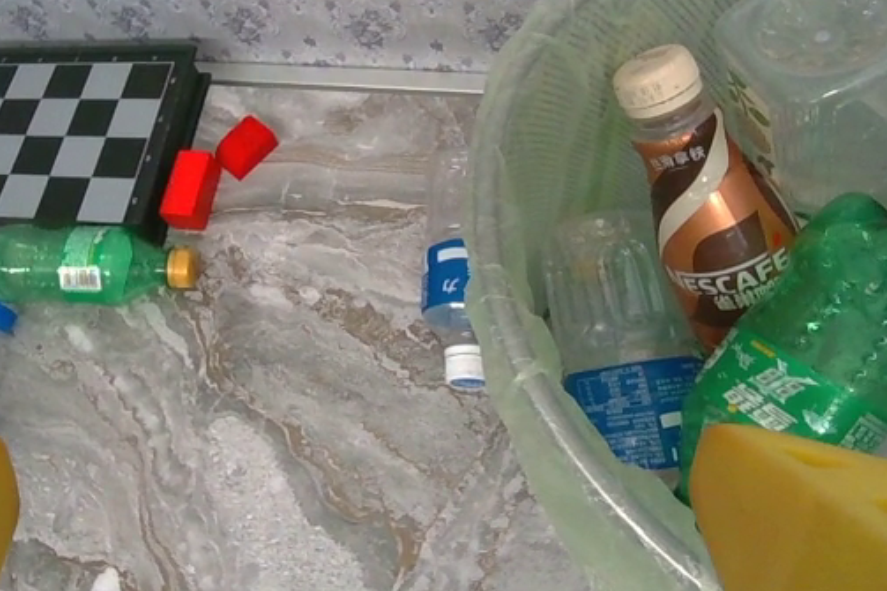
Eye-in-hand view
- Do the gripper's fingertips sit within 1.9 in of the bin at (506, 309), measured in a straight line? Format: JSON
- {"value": false}
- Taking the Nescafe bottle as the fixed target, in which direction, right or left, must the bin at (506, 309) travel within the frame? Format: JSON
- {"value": "right"}
